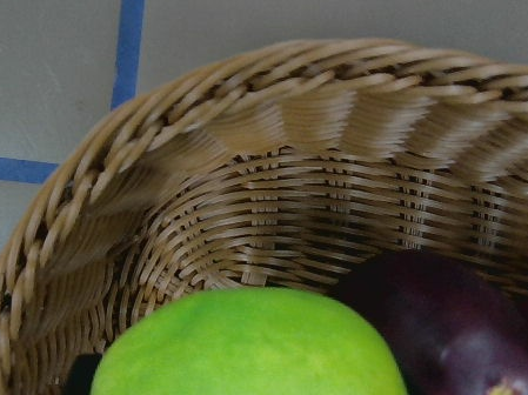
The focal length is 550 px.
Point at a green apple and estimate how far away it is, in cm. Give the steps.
Location: (253, 379)
Opposite edges: (95, 375), (400, 375)
Size in the image = 400 - 95 = 305 px
Physical size ~ 7.4 cm
Depth = focal length * physical size / size in the image = 550 * 7.4 / 305 = 13.3 cm
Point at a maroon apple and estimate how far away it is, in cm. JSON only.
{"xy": [453, 337], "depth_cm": 17.2}
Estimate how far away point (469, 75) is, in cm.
17.4
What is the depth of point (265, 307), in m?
0.142
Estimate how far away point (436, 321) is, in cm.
17.6
